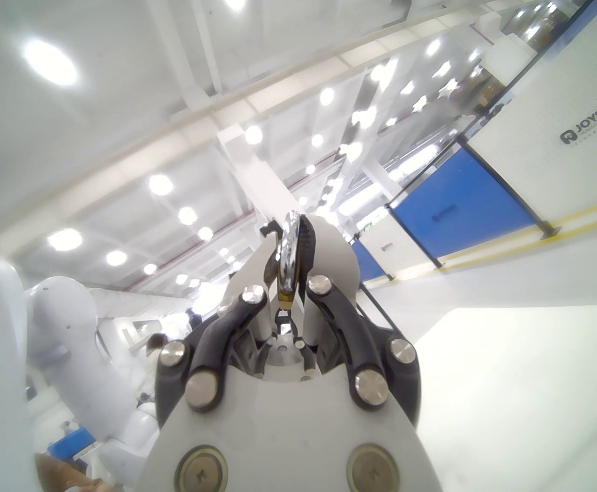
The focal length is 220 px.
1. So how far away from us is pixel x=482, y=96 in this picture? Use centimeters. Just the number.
670.6
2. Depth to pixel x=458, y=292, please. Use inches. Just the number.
82.6
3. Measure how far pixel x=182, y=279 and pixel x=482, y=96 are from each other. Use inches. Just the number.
452.3
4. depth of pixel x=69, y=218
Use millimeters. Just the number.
3257
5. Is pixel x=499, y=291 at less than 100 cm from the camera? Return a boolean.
False
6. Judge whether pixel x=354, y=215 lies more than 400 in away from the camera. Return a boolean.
False
